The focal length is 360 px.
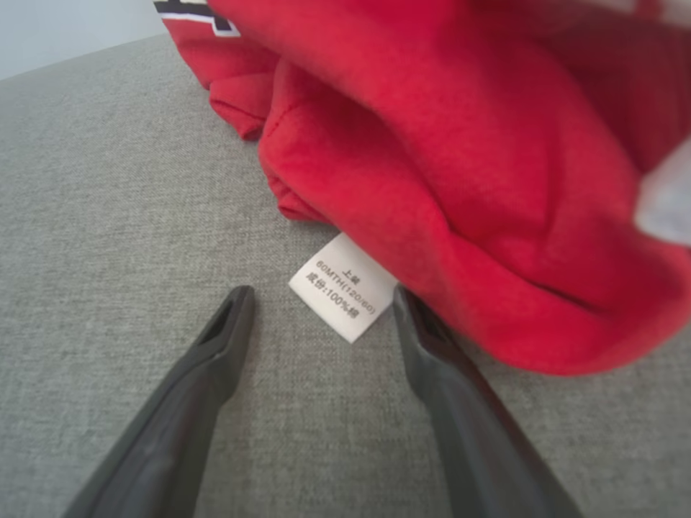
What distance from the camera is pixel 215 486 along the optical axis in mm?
76

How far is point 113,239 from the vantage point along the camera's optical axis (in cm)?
11.9

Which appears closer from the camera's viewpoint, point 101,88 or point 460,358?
point 460,358

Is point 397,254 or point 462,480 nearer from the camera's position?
point 462,480

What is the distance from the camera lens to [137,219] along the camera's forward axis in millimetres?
123

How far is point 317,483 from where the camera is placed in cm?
7.4

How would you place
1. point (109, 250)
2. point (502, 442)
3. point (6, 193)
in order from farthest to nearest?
point (6, 193) → point (109, 250) → point (502, 442)

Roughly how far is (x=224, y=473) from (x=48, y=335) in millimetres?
72

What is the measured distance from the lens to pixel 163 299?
0.10 meters

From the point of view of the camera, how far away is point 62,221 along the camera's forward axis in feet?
0.42

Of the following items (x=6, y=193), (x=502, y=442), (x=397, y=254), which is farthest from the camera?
(x=6, y=193)

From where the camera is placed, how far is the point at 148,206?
0.13 m

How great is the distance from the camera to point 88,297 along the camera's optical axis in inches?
4.23

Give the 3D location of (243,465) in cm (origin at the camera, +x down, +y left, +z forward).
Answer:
(4.6, 2.3, 7.7)

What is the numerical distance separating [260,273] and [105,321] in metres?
0.05

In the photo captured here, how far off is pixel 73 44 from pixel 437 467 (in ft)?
2.04

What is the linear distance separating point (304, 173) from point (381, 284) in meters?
0.04

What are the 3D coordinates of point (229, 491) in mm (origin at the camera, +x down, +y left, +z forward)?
(51, 25, 75)

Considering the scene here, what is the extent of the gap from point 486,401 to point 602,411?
0.03 metres

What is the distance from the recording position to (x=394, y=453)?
0.248ft

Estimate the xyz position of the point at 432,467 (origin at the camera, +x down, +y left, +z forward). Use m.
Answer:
(0.043, -0.018, 0.073)
